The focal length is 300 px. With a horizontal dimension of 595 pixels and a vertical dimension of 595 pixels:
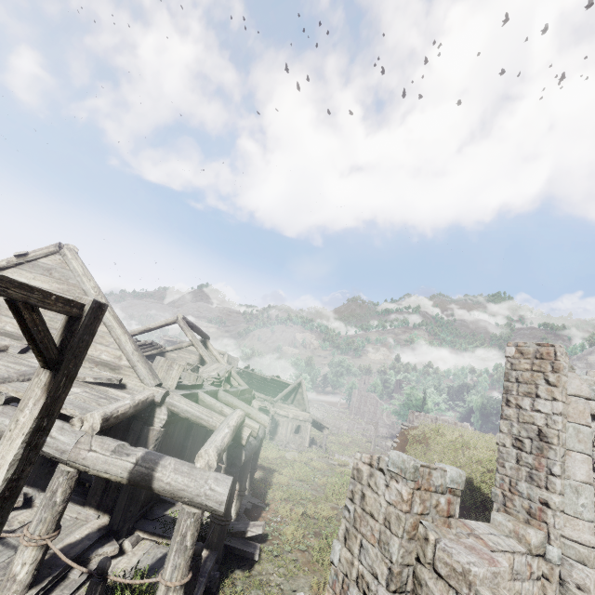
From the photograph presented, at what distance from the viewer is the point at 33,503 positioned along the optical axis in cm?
684

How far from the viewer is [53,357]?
343 centimetres

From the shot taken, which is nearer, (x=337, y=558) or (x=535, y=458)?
(x=337, y=558)

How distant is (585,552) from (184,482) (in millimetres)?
8003

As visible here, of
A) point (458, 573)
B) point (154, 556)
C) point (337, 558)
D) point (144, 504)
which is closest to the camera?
point (458, 573)

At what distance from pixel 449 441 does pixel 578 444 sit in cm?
844

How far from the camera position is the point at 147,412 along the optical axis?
24.8ft

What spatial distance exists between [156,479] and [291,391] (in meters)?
31.9

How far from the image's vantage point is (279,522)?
30.8ft

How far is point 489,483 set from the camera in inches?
466

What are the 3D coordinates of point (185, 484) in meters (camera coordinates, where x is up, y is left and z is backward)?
(-3.26, 1.95, -5.18)

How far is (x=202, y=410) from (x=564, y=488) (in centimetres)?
866

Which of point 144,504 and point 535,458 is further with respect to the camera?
point 144,504

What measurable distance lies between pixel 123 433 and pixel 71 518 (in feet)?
6.27

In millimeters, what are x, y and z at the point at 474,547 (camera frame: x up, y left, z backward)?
(-3553, -2521, -4234)

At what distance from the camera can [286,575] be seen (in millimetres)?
7168

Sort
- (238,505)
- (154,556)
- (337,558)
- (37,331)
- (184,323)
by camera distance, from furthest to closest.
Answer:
(184,323) > (238,505) > (154,556) > (337,558) > (37,331)

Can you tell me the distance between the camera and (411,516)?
14.6 feet

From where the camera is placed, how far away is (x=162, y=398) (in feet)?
25.4

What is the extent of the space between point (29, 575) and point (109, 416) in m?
2.42

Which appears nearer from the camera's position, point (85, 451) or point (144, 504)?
point (85, 451)

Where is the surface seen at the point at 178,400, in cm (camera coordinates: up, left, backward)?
(-273, 315, -789)

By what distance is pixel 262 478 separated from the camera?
1330 centimetres
